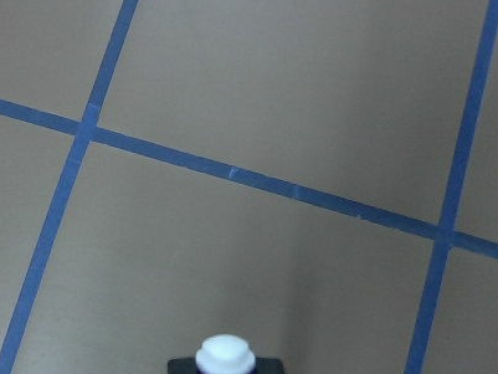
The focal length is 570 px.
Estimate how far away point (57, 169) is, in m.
0.370
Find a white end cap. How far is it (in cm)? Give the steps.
Location: (224, 357)
Opposite edges: (195, 357), (255, 357)
Size in the image = 255 - 195 = 60 px
Actual size ~ 1.4 cm
Distance = focal length * actual size / size in the image = 570 * 1.4 / 60 = 13.3 cm
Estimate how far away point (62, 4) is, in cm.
39.0
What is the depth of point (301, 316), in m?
0.356
